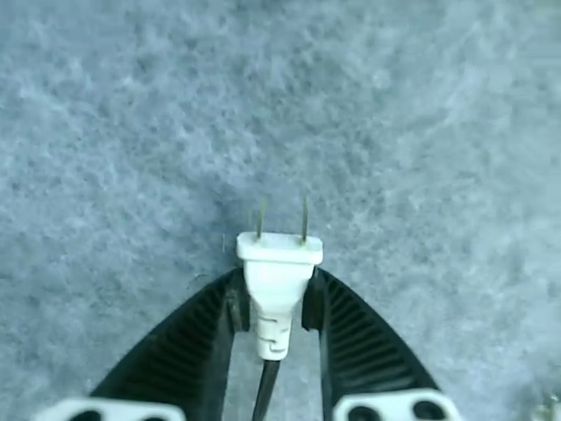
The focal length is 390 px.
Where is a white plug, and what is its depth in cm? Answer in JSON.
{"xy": [279, 260], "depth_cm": 11.0}
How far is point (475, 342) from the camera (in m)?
0.138
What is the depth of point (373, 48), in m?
0.107
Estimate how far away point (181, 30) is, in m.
0.103
